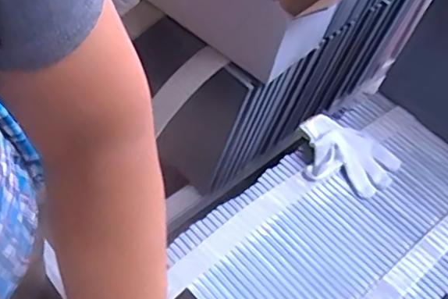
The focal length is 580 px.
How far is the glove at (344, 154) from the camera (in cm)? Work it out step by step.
Endpoints: (299, 126), (397, 171)
True size ≈ 16.8 cm
Size in the image = √((397 - 299)² + (171 - 126)²) = 108 px
Depth = focal length · true size / size in the image = 580 · 16.8 / 108 = 90.2 cm
